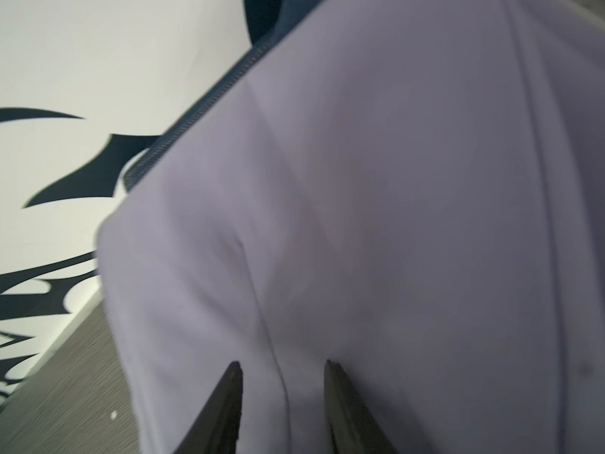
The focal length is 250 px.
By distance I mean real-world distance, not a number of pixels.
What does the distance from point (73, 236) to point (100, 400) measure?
161 mm

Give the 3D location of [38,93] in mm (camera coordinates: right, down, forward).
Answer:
(-159, -75, 142)

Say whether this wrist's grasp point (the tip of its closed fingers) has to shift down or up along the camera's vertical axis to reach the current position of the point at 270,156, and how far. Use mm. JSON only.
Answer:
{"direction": "up", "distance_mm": 79}

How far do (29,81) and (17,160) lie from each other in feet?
0.19

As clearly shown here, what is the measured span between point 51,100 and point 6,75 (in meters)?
0.02

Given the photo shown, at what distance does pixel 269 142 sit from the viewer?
107 millimetres

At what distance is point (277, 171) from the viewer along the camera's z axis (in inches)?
4.12

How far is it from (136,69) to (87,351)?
0.29 metres

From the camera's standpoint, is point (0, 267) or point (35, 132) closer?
point (35, 132)

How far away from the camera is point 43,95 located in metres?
0.14

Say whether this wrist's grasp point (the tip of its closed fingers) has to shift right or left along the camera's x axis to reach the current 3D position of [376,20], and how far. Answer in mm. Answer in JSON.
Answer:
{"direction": "right", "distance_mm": 33}

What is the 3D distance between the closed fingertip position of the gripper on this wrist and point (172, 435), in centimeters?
6.5

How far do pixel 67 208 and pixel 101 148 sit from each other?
70mm

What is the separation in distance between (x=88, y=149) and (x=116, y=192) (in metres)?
0.05

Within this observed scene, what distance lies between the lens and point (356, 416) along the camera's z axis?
0.07 meters

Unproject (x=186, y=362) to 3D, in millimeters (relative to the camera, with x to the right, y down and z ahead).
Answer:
(-54, 59, 114)

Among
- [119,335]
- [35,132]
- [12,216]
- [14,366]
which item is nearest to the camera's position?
[119,335]

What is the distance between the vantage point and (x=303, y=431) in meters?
0.09

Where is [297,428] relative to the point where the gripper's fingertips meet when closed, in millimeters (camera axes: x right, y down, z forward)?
(5, 19, 1)

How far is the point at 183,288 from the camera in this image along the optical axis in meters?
0.12

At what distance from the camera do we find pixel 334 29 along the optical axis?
0.10 m

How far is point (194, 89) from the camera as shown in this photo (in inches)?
7.26

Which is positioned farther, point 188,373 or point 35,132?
point 35,132

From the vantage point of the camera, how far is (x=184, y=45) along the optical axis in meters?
0.16

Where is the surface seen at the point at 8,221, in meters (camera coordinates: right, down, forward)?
(-0.241, -0.004, 0.192)

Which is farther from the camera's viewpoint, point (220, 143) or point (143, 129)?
point (143, 129)

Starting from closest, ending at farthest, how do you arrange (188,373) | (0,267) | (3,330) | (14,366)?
(188,373) < (0,267) < (3,330) < (14,366)
